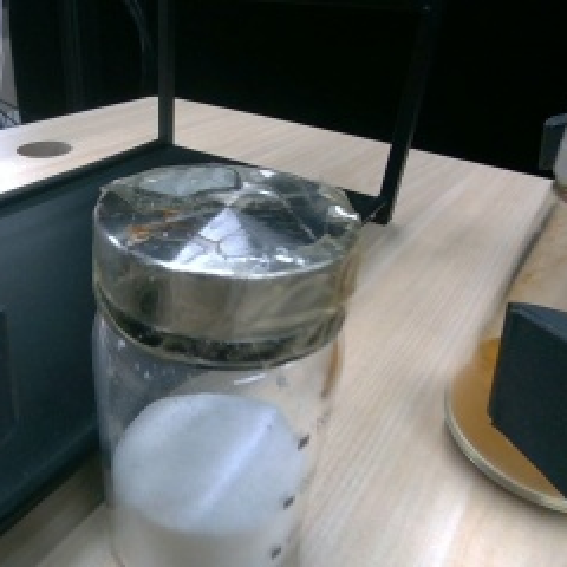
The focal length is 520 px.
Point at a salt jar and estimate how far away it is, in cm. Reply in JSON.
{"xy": [218, 390], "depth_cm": 9.6}
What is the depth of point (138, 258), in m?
0.090
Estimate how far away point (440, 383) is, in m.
0.205
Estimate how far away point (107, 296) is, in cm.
9.9
